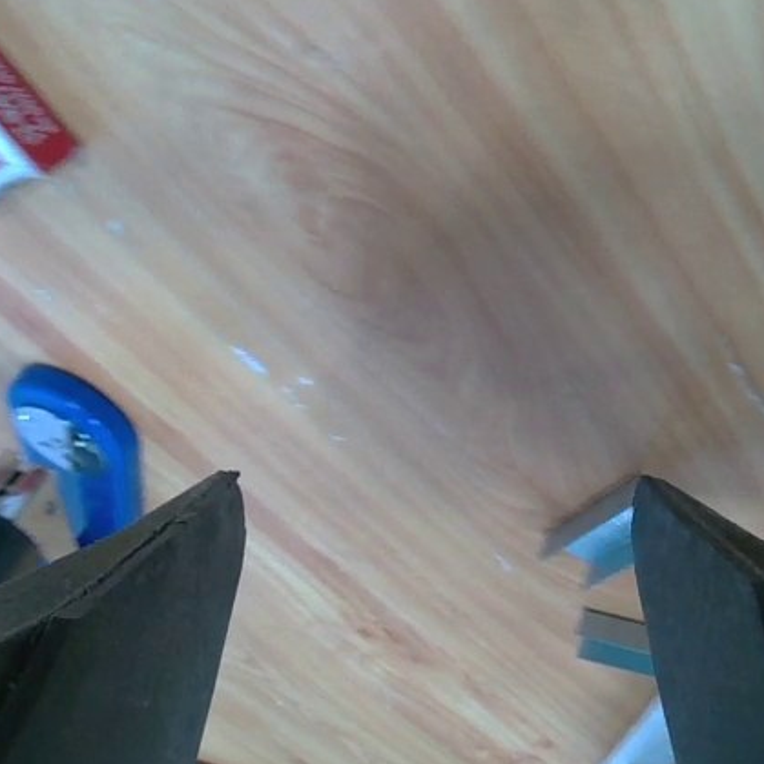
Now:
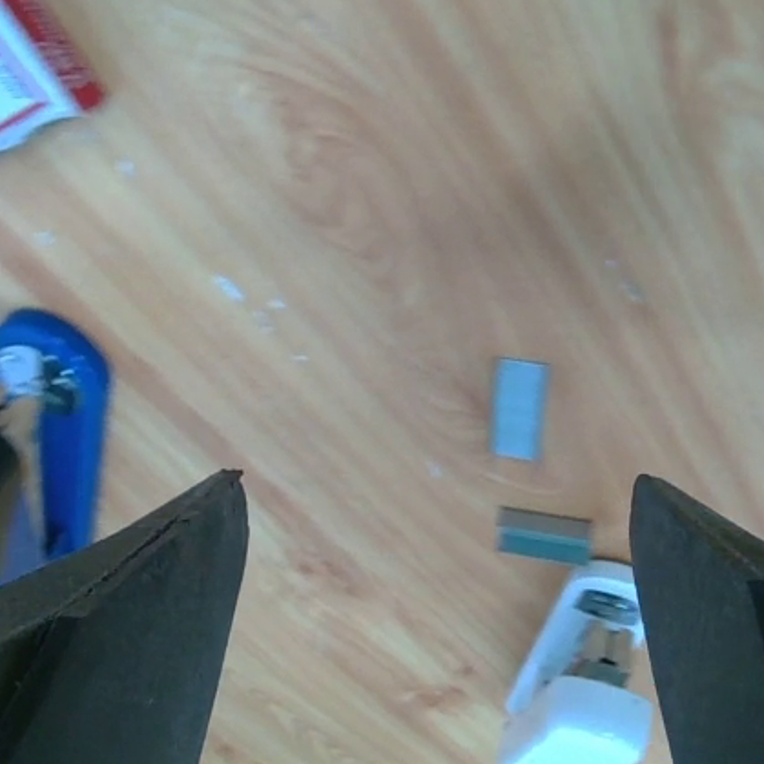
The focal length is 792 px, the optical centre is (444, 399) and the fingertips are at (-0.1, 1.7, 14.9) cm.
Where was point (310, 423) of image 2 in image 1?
[358, 502]
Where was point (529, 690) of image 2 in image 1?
out of view
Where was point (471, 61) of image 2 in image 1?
[531, 100]
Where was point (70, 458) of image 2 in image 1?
[105, 518]
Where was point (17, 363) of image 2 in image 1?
[33, 424]
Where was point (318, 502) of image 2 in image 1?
[373, 577]
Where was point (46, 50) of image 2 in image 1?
out of view
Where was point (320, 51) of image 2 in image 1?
[328, 92]
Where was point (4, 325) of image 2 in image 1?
[19, 380]
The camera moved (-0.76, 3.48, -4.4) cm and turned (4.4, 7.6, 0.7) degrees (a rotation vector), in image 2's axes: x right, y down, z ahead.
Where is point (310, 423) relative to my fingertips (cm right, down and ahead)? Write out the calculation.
In image 1: (358, 502)
Lens distortion: small
Corrected for the turn = (358, 502) rotated by (-4.4, -7.6, -0.7) degrees = (249, 570)
Disparity in y = 570 - 423 = 147 px
Pixels from centre = 570 - 399 = 171 px
Depth = (focal length * move down - pixels from centre * move ahead) / disparity = (792 * 3.48 - 171 * (-4.4)) / 147 = (2756.16 - (-752.4)) / 147 = 3508.56 / 147 = 23.9 cm
Right of the camera = (x - centre x) * depth / focal length = (310 - 444) * 23.9 / 792 = -4.0 cm
Down from the camera = (y - centre y) * depth / focal length = (423 - 399) * 23.9 / 792 = 0.7 cm
Offset = (right, down, depth) - fingertips = (-4.0, 0.7, 23.9) - (-0.1, 1.7, 14.9) = (-3.9, -1.0, 9.0) cm
Between the fingers? no
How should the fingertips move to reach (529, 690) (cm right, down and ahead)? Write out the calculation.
In image 1: out of view, so can't triangulate
Depth ≈ 28.7 cm
Right of the camera = (x - centre x) * depth / focal length = (529 - 444) * 28.7 / 792 = 3.1 cm
Down from the camera = (y - centre y) * depth / focal length = (690 - 399) * 28.7 / 792 = 10.5 cm
Offset = (right, down, depth) - fingertips = (3.1, 10.5, 28.7) - (-0.1, 1.7, 14.9) = (3.2, 8.8, 13.8) cm
Between the fingers? no
